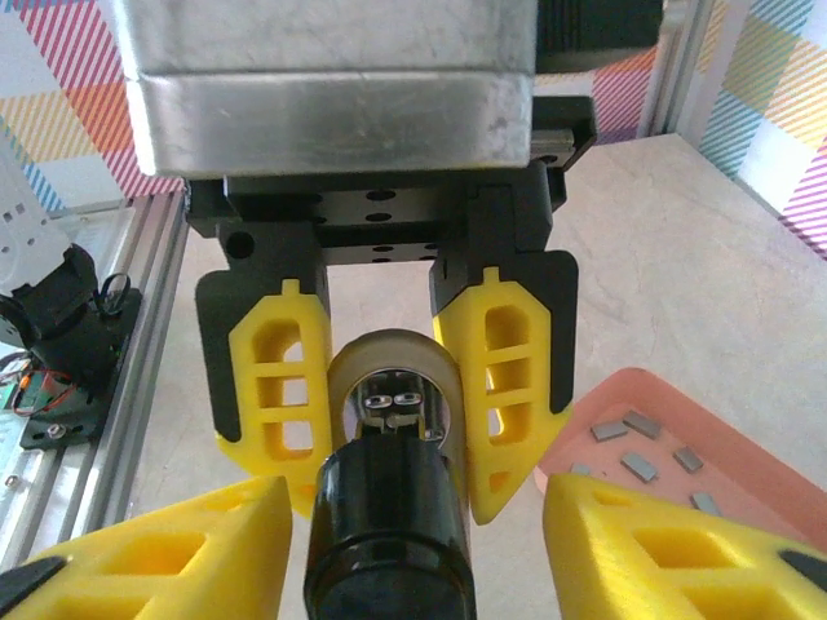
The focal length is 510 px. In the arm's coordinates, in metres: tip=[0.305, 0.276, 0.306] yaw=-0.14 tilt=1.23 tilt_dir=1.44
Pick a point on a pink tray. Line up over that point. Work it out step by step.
Pink tray: at (756, 491)
Going straight down, the gripper lands at: (415, 503)
Error right in the image ≈ 0.240 m
Error up in the image ≈ 0.122 m
Image right, in the arm's axes = (cos(yaw), sin(yaw)) = (cos(-0.14), sin(-0.14)) = (0.990, -0.140)
Image up, in the arm's axes = (-sin(yaw), cos(yaw)) = (0.140, 0.990)
Move = error right × image right + error up × image up = 0.240 × (0.990, -0.140) + 0.122 × (0.140, 0.990) = (0.255, 0.087) m
Goal = tip + move = (0.305, 0.276) + (0.255, 0.087) = (0.560, 0.363) m
Distance to move = √(0.255² + 0.087²) = 0.269 m
Lined up before moving (within 0.02 m)? 0.269 ≥ 0.02, so no
